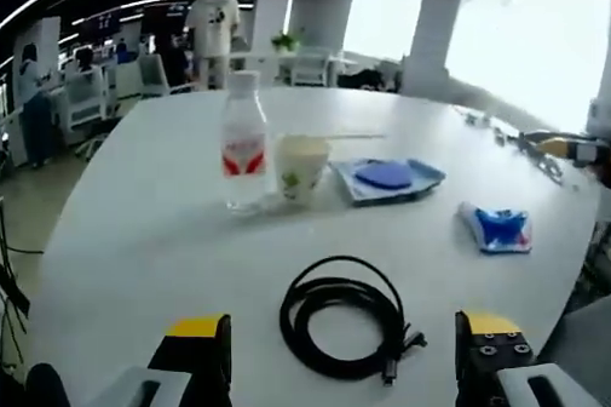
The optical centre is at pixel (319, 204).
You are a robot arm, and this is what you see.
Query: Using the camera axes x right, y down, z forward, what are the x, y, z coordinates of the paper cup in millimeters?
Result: (-42, -65, 309)
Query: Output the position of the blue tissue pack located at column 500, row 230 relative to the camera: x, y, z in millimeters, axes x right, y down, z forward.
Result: (266, 38, 356)
